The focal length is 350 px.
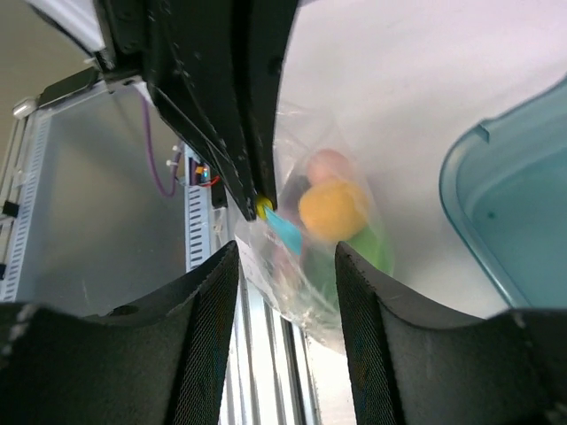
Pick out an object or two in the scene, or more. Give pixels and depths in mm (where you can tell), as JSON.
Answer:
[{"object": "orange ball", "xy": [334, 210], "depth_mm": 347}, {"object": "pink ball", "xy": [327, 165]}, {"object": "bag", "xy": [310, 266]}]

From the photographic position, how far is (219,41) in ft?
0.42

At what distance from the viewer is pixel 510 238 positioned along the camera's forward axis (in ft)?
1.18

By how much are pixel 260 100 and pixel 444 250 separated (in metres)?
0.30

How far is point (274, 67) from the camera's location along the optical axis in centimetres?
14.1

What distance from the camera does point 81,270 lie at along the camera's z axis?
0.51 metres

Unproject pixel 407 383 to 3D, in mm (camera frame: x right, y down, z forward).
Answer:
(23, 32, 65)

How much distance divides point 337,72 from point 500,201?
0.30 metres

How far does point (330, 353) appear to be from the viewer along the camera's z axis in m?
0.38

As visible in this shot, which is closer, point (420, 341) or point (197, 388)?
point (420, 341)

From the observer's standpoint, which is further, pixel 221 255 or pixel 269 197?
pixel 269 197

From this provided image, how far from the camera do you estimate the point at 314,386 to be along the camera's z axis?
0.37m

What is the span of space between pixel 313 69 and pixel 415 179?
0.25 metres

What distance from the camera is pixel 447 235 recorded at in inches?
15.08

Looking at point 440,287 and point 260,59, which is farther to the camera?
point 440,287

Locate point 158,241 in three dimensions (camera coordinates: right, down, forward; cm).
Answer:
(-19.5, 4.0, 52.2)

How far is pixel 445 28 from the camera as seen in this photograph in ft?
1.60

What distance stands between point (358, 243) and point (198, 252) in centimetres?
23.9
